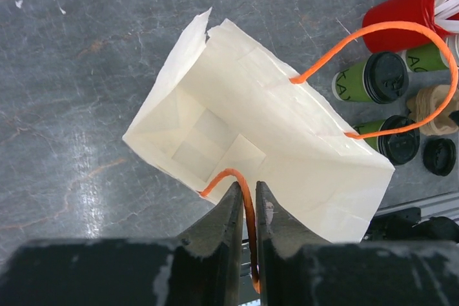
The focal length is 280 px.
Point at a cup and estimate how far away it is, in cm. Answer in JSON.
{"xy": [374, 81], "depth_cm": 45.6}
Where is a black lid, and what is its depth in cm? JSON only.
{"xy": [440, 150], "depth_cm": 68.0}
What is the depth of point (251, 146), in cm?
50.0
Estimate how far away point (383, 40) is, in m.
0.56
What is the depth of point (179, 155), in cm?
45.0
